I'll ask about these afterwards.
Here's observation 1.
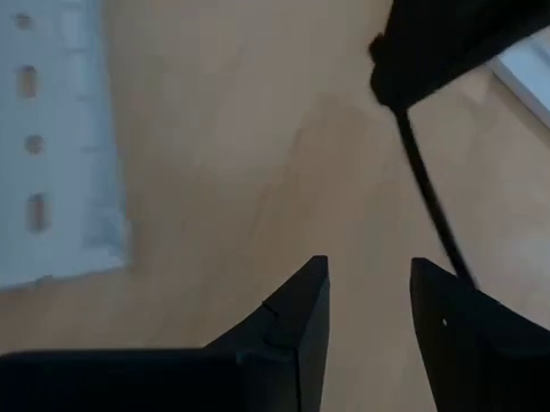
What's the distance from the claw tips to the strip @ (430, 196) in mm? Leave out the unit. 98
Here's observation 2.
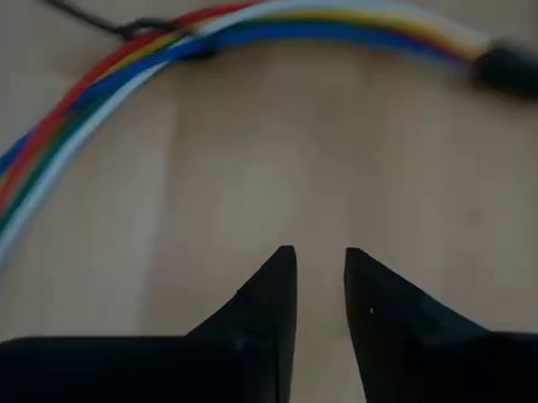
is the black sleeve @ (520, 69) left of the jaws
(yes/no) no
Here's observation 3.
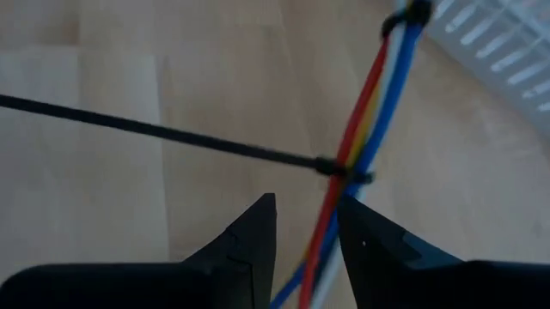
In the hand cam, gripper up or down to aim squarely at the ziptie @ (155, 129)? up
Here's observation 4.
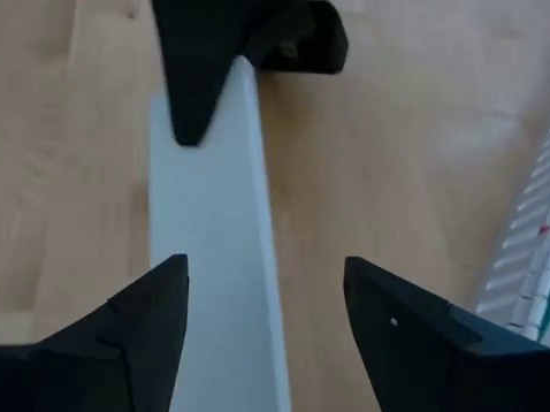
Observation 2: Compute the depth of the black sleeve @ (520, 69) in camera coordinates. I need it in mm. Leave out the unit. 178
